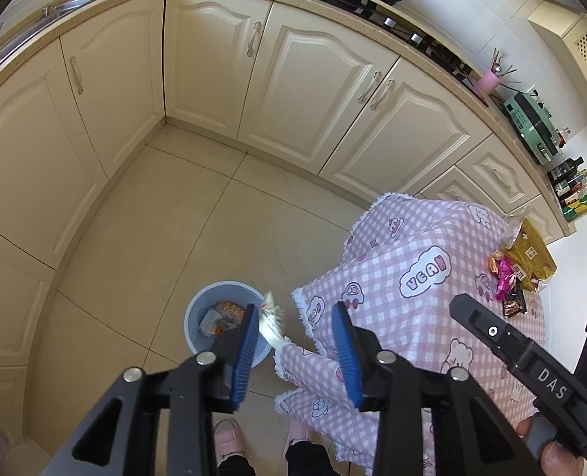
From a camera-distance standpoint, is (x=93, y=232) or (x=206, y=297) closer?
(x=206, y=297)

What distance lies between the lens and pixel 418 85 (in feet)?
1.926

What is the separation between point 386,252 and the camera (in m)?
0.382

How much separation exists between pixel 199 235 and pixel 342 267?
2.124ft

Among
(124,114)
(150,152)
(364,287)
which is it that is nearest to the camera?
(364,287)

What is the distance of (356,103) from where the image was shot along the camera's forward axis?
0.735 m

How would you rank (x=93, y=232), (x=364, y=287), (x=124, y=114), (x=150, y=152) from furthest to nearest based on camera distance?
(x=150, y=152), (x=93, y=232), (x=124, y=114), (x=364, y=287)

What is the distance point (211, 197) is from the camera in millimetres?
1008

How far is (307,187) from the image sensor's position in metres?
1.169

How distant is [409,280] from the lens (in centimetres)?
32.6

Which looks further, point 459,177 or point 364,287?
point 459,177

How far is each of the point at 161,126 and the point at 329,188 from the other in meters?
0.911

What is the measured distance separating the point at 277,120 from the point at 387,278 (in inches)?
30.89

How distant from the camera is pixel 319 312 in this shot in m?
0.516

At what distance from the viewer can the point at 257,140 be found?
1037 mm

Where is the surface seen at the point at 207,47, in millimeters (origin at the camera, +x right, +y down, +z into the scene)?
(-305, -685, 659)

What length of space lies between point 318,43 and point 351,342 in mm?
800

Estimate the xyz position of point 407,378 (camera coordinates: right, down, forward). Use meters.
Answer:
(0.037, 0.045, 0.065)

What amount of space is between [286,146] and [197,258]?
588 mm

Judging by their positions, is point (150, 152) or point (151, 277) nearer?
point (151, 277)

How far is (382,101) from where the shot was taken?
69.1cm

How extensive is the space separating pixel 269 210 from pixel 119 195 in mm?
678

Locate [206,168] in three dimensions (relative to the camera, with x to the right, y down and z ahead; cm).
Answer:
(-39.1, -31.6, 105.1)
